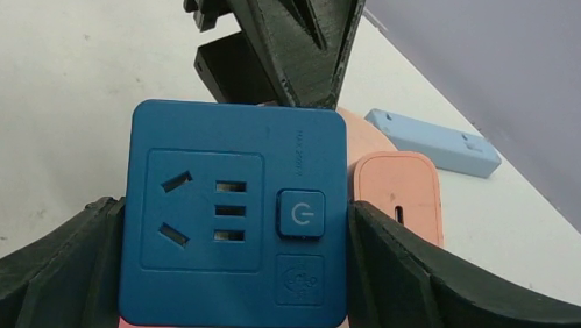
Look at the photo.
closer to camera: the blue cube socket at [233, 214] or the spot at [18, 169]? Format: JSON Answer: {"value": "blue cube socket at [233, 214]"}
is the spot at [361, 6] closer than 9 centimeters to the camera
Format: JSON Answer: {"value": false}
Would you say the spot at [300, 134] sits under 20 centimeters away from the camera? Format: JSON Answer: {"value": true}
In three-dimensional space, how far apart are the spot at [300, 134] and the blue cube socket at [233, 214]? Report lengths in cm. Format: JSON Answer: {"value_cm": 2.7}
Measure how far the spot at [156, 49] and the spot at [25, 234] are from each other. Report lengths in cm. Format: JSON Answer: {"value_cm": 25.6}
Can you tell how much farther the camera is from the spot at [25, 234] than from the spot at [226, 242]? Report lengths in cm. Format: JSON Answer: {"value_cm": 18.6}
